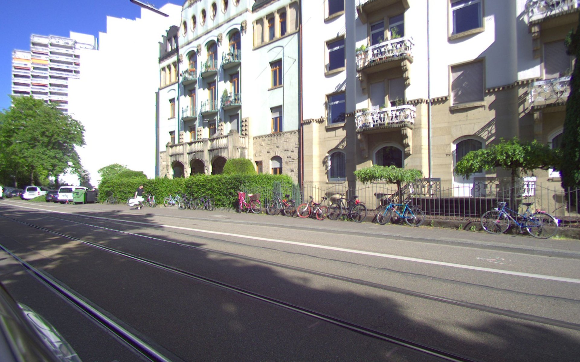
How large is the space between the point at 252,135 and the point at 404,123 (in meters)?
11.9

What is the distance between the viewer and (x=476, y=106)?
14.5m

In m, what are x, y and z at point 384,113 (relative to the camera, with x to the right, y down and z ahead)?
(5.24, -3.40, 15.91)

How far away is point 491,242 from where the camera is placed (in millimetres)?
7594

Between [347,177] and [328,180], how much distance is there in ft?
4.93

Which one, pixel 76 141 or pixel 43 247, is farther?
pixel 76 141

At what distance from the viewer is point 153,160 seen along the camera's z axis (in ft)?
128

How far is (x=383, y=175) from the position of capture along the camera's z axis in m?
12.6

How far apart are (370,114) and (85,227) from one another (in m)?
14.2

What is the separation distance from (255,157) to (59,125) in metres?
31.8

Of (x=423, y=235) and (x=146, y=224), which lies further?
(x=146, y=224)

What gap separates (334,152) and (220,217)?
29.3 ft

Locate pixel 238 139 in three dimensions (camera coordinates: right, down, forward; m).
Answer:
(-3.59, -3.03, 23.19)

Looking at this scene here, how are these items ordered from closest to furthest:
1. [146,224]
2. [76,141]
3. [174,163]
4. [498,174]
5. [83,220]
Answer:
[146,224] → [498,174] → [83,220] → [174,163] → [76,141]

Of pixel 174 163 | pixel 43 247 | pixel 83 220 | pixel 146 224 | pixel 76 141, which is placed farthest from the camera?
pixel 76 141

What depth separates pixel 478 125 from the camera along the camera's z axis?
1442cm

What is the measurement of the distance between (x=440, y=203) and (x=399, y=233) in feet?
13.8

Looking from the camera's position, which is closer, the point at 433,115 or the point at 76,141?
the point at 433,115

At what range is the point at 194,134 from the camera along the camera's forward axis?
29.3m

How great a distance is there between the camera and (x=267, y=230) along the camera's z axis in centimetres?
1054

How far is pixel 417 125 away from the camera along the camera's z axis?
15871 millimetres

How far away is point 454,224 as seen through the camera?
9598 millimetres

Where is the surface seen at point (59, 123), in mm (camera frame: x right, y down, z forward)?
(-28071, -6823, 37517)
